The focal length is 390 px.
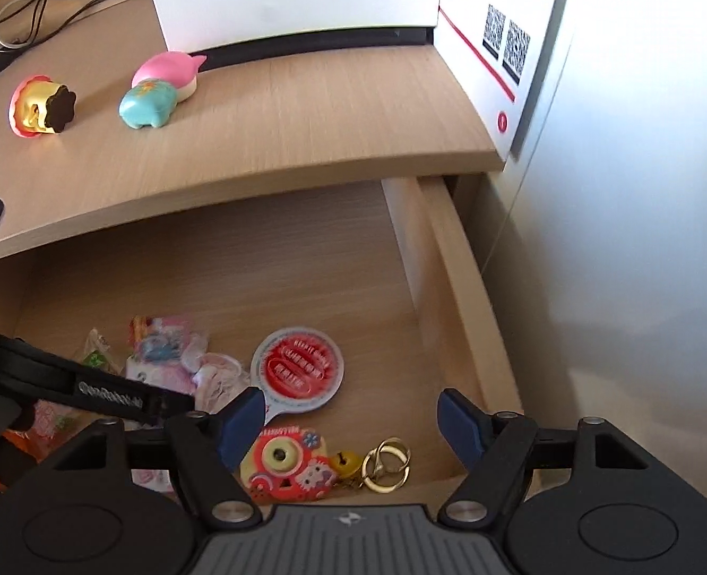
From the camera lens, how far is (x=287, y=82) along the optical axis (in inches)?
9.61

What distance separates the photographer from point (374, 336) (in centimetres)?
28.3

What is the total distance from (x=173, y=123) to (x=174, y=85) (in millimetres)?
28

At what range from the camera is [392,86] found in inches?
9.34

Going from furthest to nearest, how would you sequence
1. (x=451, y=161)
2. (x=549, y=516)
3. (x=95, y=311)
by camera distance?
(x=95, y=311) → (x=451, y=161) → (x=549, y=516)

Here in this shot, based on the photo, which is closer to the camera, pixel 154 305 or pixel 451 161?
pixel 451 161

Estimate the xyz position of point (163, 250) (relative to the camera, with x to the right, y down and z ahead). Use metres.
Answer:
(-0.170, -0.034, 0.324)

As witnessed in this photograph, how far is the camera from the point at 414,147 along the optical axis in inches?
8.02

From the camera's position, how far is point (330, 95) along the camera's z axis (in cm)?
23.2

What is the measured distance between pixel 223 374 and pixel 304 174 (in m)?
0.144

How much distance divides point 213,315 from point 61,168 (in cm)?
16.7

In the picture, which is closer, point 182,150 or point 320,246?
point 182,150

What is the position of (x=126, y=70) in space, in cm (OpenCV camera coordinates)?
(-21.4, -20.8, 28.6)

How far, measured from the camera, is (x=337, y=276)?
308 millimetres

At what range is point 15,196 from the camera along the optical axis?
20.6 centimetres

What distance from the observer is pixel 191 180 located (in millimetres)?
196

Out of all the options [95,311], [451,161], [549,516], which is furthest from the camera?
[95,311]

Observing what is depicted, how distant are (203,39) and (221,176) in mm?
128

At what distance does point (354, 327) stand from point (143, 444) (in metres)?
0.218

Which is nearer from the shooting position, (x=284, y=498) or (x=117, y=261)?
(x=284, y=498)

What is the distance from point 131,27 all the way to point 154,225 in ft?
0.964

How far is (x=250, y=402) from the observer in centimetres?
10.7

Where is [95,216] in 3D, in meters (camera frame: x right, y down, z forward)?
(-0.151, -0.042, 0.193)
